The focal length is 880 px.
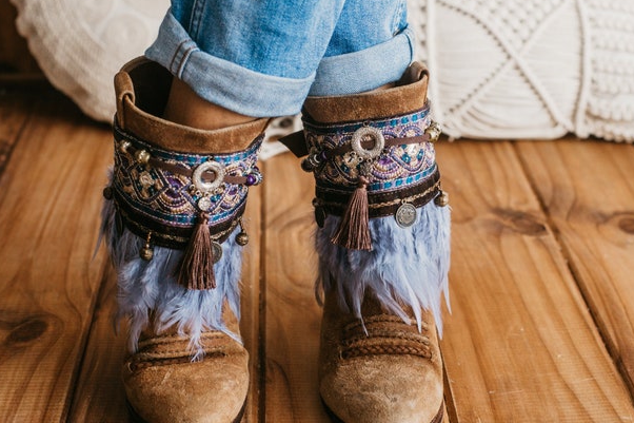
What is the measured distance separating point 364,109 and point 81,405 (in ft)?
1.21

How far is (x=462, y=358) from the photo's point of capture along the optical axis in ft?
2.87

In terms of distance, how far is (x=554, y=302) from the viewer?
963 mm

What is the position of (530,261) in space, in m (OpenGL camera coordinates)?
(0.25, -0.06, -1.04)

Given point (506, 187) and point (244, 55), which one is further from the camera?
point (506, 187)

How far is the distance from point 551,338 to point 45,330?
1.69 feet

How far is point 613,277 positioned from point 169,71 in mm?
572

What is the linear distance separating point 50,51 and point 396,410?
2.74ft

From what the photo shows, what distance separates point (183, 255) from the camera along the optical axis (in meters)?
0.74

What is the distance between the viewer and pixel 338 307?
0.84 meters

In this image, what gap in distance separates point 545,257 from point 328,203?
363 mm

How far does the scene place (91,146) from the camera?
130 cm

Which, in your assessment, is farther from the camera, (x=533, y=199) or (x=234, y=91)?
(x=533, y=199)

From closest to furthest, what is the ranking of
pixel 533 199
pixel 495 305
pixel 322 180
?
pixel 322 180 < pixel 495 305 < pixel 533 199

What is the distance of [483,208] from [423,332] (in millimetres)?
375

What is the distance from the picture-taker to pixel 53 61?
51.6 inches

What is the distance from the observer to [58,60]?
51.3 inches

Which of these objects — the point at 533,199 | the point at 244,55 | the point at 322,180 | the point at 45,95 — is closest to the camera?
the point at 244,55

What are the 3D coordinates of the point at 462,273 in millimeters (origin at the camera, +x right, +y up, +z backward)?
(168, -71, -1014)

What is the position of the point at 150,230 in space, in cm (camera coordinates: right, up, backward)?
(-14, -2, -74)

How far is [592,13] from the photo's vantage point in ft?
4.29

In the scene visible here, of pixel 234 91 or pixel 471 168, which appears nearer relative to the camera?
pixel 234 91

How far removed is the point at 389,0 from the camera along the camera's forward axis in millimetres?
749
